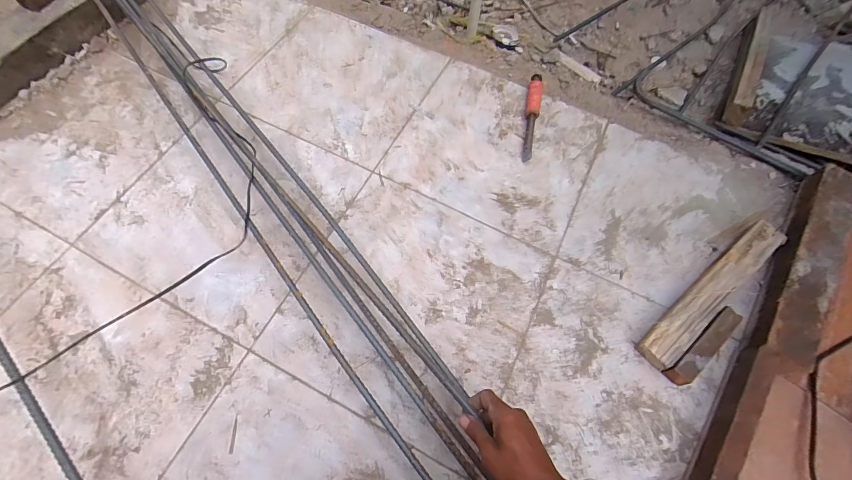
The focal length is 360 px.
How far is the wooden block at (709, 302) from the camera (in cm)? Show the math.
Edges: (771, 224), (648, 361)
Real span ≈ 32.5 cm
Span in the image = sqrt((771 - 648)^2 + (361 - 224)^2) = 184 px
Distance = focal length * real span / span in the image = 360 * 32.5 / 184 = 63.6 cm
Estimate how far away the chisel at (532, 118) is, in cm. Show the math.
Edges: (537, 73), (525, 162)
Real span ≈ 19.8 cm
Span in the image = sqrt((537 - 525)^2 + (162 - 73)^2) = 90 px
Distance = focal length * real span / span in the image = 360 * 19.8 / 90 = 79.2 cm
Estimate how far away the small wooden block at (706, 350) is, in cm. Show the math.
Edges: (737, 314), (671, 382)
Real span ≈ 15.6 cm
Span in the image = sqrt((737 - 671)^2 + (382 - 314)^2) = 95 px
Distance = focal length * real span / span in the image = 360 * 15.6 / 95 = 59.1 cm
